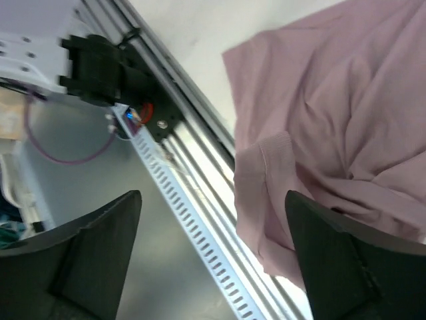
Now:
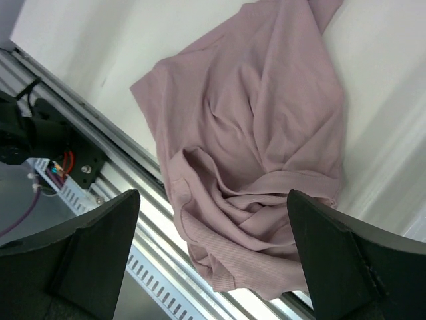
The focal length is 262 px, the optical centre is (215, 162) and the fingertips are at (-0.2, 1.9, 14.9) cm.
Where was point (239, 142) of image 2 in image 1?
[327, 138]
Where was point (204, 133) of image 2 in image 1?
[290, 118]
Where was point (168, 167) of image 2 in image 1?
[245, 144]
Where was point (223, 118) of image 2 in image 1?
[316, 109]
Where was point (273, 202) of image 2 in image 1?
[356, 210]
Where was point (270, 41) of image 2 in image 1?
[399, 36]
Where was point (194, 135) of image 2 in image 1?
[281, 119]
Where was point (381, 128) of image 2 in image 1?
out of view
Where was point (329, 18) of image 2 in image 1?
out of view
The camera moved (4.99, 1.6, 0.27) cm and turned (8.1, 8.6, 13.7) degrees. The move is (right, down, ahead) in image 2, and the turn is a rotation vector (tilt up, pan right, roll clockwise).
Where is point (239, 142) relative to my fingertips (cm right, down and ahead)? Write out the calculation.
Match in image 1: (327, 138)
Lens distortion: small
Corrected for the turn = (327, 138) rotated by (-8.1, -8.6, -13.7) degrees = (279, 155)
Parallax in x = 279 − 239 = 40 px
Pixels from centre = 279 − 215 = 64 px
Depth = (focal length × move right − pixels from centre × move ahead) ÷ parallax = (262 × 4.99 − 64 × 0.27) ÷ 40 = (1307.38 − 17.28) ÷ 40 = 1290.1 ÷ 40 = 32.3 cm
Right of the camera = (x − centre x) × depth ÷ focal length = (239 − 215) × 32.3 ÷ 262 = 3.0 cm
Down from the camera = (y − centre y) × depth ÷ focal length = (142 − 162) × 32.3 ÷ 262 = -2.5 cm
Offset = (right, down, depth) − fingertips = (3.0, -2.5, 32.3) − (-0.2, 1.9, 14.9) = (3.2, -4.4, 17.4) cm
Would the fingertips close on that exact spot? no
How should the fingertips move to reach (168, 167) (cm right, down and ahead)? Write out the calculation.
Match in image 1: (245, 144)
Lens distortion: small
Corrected for the turn = (245, 144) rotated by (-8.1, -8.6, -13.7) degrees = (205, 179)
Parallax in x = 205 − 168 = 37 px
Pixels from centre = 205 − 215 = -10 px
Depth = (focal length × move right − pixels from centre × move ahead) ÷ parallax = (262 × 4.99 − (-10) × 0.27) ÷ 37 = (1307.38 − (-2.7)) ÷ 37 = 1310.08 ÷ 37 = 35.4 cm
Right of the camera = (x − centre x) × depth ÷ focal length = (168 − 215) × 35.4 ÷ 262 = -6.4 cm
Down from the camera = (y − centre y) × depth ÷ focal length = (167 − 162) × 35.4 ÷ 262 = 0.7 cm
Offset = (right, down, depth) − fingertips = (-6.4, 0.7, 35.4) − (-0.2, 1.9, 14.9) = (-6.2, -1.2, 20.5) cm
Would the fingertips close on that exact spot? no
